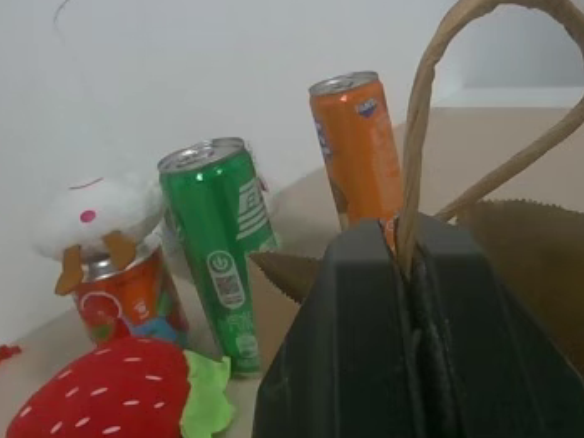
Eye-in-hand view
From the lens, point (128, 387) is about 0.355 m away.
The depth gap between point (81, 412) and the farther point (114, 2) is 0.229 m.
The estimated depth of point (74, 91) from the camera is 0.564 m.
